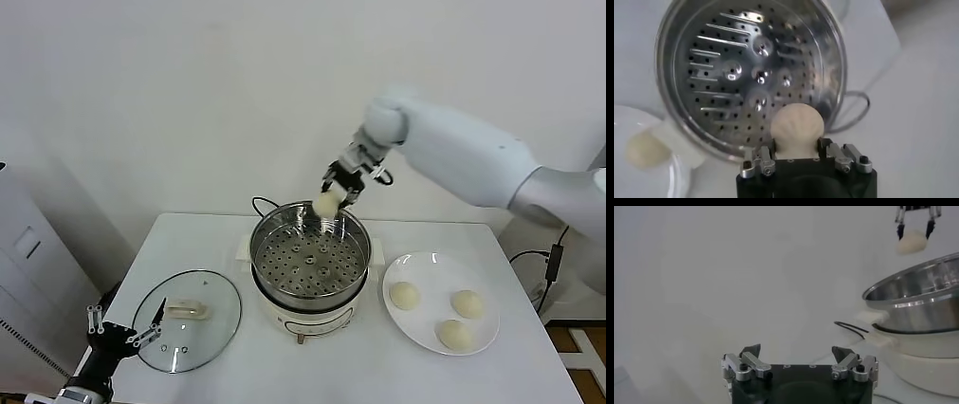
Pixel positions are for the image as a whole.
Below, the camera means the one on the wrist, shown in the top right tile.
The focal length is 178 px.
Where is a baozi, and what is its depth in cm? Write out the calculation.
Pixel: (796, 130)
Edge pixels: (770, 131), (823, 131)
Apparent size = 823 - 770 = 53 px
Physical size ≈ 7.1 cm
Distance from the camera = focal length * physical size / apparent size = 178 * 7.1 / 53 = 23.8 cm
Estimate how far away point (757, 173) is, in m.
0.146
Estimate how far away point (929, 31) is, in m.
0.632
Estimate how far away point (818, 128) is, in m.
0.234
